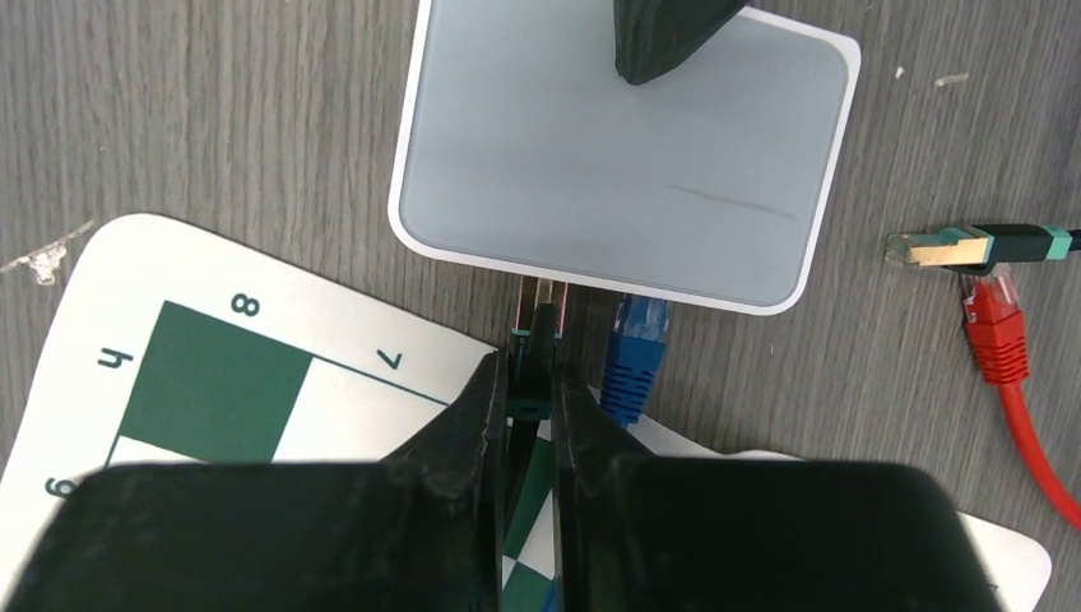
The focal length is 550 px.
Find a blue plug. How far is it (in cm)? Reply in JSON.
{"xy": [634, 344], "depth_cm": 13.7}
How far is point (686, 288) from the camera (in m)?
0.131
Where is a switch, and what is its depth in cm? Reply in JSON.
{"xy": [625, 140], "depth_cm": 12.2}
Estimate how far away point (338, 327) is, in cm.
14.2
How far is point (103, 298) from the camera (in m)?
0.132
